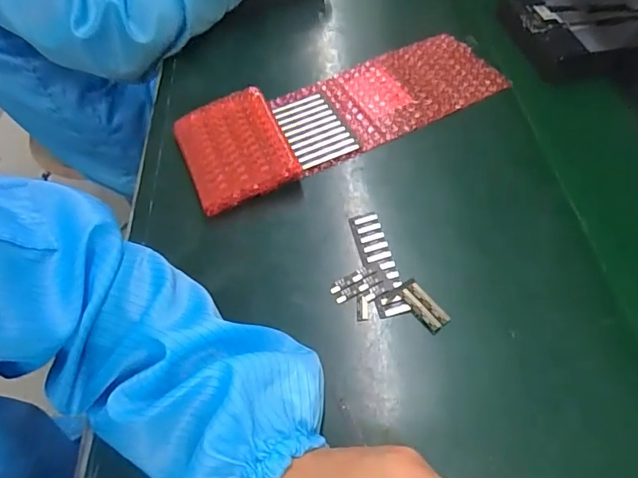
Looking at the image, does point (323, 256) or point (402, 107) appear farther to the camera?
point (402, 107)

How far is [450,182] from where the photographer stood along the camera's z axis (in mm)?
424

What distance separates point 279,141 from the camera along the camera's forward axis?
1.461 ft

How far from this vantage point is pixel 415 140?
0.463 metres

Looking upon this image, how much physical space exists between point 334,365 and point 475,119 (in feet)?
0.950

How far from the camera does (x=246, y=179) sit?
427 millimetres

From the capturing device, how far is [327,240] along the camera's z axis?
404 millimetres

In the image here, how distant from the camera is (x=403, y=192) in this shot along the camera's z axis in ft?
1.376

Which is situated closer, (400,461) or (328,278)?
(400,461)

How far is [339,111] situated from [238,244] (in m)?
0.182

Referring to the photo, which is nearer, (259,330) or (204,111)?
(259,330)

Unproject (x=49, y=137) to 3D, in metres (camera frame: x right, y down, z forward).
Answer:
(-0.425, -0.161, 0.787)

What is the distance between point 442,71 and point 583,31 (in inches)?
6.85

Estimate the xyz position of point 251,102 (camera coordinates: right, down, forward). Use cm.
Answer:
(-6.5, -13.4, 47.4)

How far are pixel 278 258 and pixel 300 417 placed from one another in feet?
0.486

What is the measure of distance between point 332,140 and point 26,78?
48.0cm

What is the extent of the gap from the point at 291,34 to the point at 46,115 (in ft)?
1.289

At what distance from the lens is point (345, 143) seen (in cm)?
46.6

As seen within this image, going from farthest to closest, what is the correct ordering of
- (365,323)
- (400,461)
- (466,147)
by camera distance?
1. (466,147)
2. (365,323)
3. (400,461)

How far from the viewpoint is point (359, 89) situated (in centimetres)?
51.5

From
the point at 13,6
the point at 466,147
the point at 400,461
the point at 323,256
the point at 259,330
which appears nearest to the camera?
the point at 400,461

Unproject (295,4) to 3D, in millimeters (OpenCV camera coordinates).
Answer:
(-29, -304, 620)

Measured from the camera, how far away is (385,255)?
0.382 meters
